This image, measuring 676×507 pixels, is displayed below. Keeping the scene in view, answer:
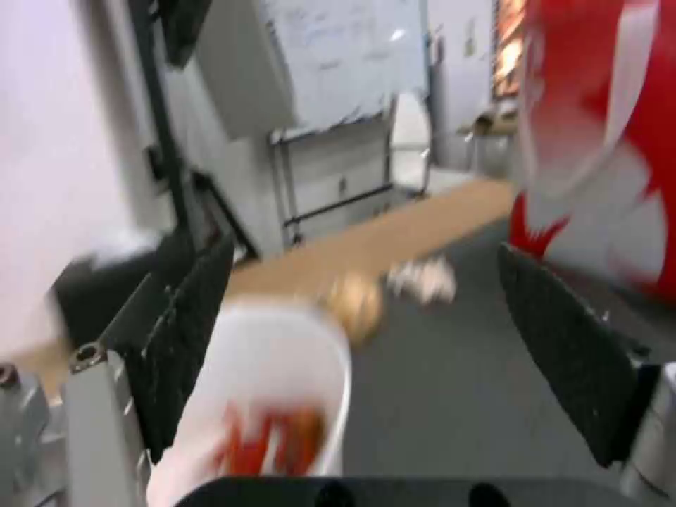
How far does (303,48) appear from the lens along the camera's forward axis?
2.71m

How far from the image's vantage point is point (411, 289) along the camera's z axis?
0.51m

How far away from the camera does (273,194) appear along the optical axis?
3.04 meters

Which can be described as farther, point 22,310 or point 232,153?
point 232,153

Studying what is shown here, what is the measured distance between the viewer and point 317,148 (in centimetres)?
312.6

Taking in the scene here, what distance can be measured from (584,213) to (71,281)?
71.4 cm

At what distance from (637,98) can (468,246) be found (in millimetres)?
313

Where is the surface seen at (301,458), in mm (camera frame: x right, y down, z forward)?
(-30, 125, 278)

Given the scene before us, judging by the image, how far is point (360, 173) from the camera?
3.39 metres

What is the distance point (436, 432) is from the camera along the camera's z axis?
31.0 cm

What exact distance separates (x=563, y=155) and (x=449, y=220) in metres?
0.34

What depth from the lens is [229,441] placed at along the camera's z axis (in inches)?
12.67

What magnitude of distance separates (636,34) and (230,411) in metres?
0.45

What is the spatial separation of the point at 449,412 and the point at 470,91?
11.689 feet

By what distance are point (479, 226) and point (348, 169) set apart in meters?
2.70

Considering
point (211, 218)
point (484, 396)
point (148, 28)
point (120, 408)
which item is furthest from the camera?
point (211, 218)

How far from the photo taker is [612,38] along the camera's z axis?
319 millimetres

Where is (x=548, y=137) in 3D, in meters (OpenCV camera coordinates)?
(0.260, -0.108, 0.419)

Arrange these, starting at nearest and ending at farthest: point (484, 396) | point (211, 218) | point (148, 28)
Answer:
point (484, 396) → point (148, 28) → point (211, 218)

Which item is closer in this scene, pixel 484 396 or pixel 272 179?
pixel 484 396

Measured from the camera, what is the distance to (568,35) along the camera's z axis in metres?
0.35

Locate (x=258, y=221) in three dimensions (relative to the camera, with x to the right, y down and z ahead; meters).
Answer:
(-0.695, -0.218, 3.022)
